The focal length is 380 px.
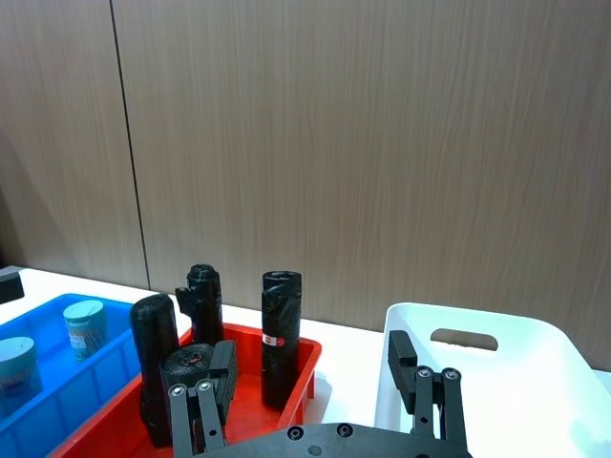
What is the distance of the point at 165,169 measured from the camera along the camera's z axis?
652 mm

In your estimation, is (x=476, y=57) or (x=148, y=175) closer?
(x=476, y=57)

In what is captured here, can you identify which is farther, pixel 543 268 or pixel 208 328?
pixel 543 268

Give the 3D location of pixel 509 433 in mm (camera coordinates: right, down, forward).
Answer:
(231, 230, 418)

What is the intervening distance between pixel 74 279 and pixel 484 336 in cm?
78.7

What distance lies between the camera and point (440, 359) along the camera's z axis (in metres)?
0.477

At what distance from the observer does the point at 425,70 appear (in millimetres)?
486

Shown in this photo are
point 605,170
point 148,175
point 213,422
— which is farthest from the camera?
point 148,175

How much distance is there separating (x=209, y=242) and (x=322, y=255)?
0.678 feet

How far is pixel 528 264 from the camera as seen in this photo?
0.516 metres

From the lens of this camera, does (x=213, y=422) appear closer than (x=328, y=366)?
Yes

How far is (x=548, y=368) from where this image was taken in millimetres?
422

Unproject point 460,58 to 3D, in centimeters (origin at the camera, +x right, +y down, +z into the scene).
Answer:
(19.8, -21.6, 47.0)

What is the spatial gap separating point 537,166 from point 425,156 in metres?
0.140

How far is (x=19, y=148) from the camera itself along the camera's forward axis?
73.3 cm

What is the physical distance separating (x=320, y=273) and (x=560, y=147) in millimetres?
376

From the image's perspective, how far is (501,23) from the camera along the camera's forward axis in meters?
0.446

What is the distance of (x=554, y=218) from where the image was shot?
489 millimetres

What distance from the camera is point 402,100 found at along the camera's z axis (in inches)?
19.91

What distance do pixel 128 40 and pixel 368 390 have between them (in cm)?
64.3

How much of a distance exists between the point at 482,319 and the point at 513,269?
4.67 inches

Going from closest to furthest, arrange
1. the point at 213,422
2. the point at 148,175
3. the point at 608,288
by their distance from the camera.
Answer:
the point at 213,422 < the point at 608,288 < the point at 148,175

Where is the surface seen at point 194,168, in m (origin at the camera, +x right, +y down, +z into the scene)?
(-0.185, -0.103, 0.634)
